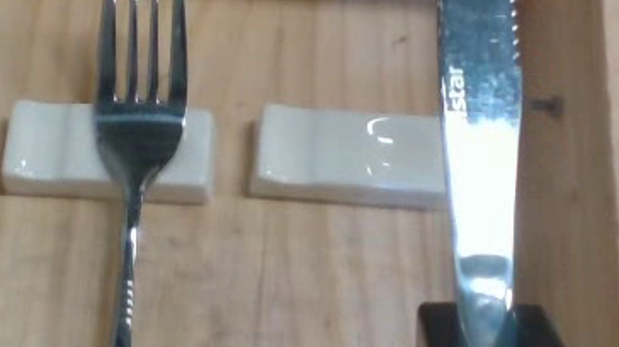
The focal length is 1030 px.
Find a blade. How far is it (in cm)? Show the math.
Pixel: (477, 29)
Endpoints: (441, 81), (519, 76)
Size in the image = sqrt((519 - 441)**2 + (81 - 76)**2) = 78 px
Real size ~ 1.3 cm
Depth = focal length * real size / size in the image = 1030 * 1.3 / 78 = 17.2 cm
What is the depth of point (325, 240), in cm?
38.5
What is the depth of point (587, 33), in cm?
34.2
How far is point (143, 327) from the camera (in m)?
0.367
